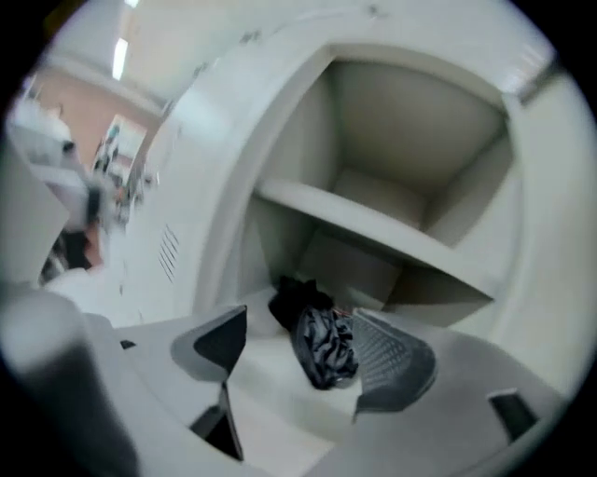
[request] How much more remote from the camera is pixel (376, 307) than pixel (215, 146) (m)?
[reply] 0.291
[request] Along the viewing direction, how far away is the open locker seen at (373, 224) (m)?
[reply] 0.112
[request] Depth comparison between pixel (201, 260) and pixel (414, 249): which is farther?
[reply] pixel (201, 260)
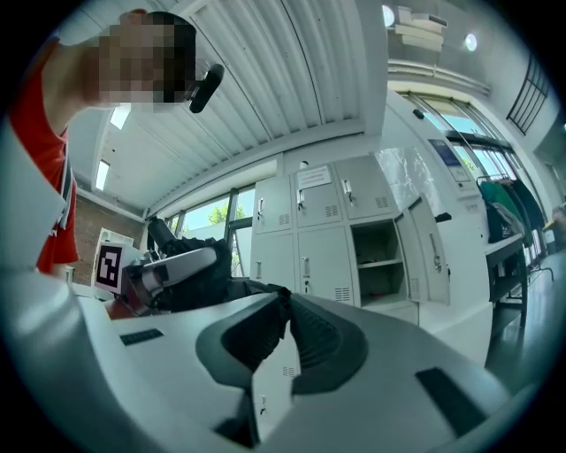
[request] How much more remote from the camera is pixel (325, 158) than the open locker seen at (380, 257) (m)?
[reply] 0.534
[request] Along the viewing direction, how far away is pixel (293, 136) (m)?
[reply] 1.585
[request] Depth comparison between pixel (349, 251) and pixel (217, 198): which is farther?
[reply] pixel (217, 198)
